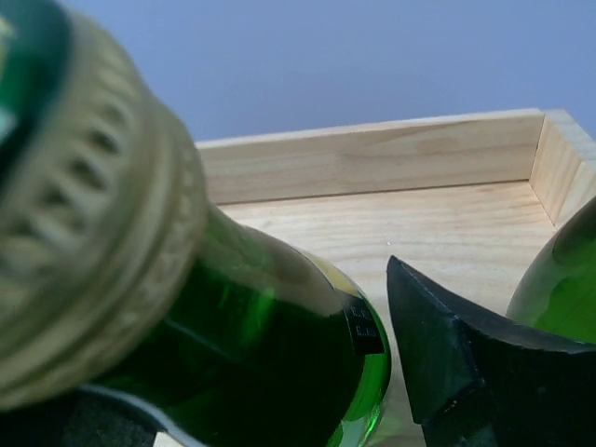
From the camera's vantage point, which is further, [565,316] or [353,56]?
[353,56]

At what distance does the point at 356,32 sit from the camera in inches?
13.09

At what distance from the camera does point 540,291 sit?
11.8cm

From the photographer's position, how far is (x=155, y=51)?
368 mm

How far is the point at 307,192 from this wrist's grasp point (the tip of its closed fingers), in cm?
15.1

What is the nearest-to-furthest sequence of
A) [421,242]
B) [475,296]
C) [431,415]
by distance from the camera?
[431,415], [475,296], [421,242]

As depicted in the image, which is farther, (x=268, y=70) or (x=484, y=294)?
(x=268, y=70)

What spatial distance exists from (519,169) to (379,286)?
0.459ft

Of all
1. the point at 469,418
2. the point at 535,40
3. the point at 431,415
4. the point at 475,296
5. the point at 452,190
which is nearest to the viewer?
the point at 469,418

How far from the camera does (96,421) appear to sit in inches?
3.16

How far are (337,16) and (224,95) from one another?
140 mm

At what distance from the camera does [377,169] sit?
0.278 m

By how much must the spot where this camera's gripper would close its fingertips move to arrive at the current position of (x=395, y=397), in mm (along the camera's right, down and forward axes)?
(49, 67, 29)

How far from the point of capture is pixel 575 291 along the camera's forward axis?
0.103 m

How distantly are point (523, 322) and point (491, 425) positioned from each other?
7.3 cm

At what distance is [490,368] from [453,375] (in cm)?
1.9

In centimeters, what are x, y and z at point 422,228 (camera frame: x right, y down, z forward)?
(8.1, 0.5, 25.5)

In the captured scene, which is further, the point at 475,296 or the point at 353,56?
the point at 353,56

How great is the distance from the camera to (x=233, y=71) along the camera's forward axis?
1.219ft

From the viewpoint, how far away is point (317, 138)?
10.49 inches

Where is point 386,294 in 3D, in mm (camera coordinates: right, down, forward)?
(48, 44, 221)

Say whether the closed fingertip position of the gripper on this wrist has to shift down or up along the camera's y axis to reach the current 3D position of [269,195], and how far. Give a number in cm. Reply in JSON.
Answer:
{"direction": "up", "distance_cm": 4.0}

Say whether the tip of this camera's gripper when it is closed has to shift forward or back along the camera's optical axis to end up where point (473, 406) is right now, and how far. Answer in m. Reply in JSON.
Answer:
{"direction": "back", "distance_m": 0.078}

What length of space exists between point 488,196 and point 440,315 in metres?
0.210

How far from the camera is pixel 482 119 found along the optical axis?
0.250 metres

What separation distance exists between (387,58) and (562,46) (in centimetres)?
14.9

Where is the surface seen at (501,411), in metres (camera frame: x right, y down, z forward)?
(0.033, 0.032, 0.062)
